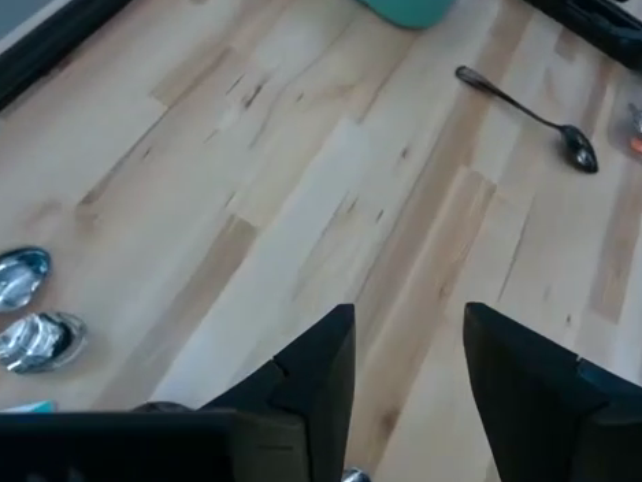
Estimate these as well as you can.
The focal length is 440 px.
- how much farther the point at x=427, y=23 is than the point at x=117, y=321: 15.3 cm
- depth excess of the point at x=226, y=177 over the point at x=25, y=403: 8.4 cm
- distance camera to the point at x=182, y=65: 43.4 cm
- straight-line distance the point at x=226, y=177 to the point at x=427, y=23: 29.8 cm
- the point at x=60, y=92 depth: 40.2 cm
